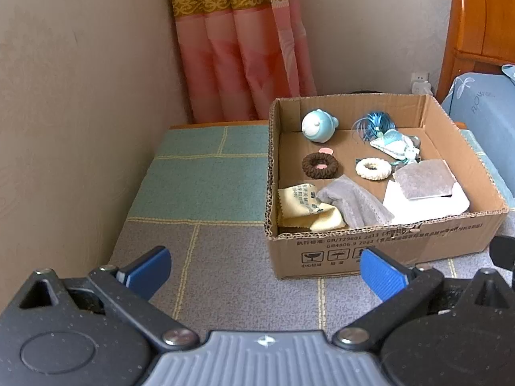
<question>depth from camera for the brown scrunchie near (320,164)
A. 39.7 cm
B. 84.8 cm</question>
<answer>A</answer>
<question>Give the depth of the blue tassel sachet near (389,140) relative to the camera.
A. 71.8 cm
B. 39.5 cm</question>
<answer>B</answer>
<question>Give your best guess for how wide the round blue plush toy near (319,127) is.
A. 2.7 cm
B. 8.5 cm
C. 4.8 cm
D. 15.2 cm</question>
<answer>C</answer>
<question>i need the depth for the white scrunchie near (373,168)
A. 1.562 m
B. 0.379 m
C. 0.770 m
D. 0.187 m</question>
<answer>B</answer>
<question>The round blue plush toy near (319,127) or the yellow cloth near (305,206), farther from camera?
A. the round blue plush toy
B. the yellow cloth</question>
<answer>A</answer>
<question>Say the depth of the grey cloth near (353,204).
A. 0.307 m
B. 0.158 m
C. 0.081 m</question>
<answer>A</answer>
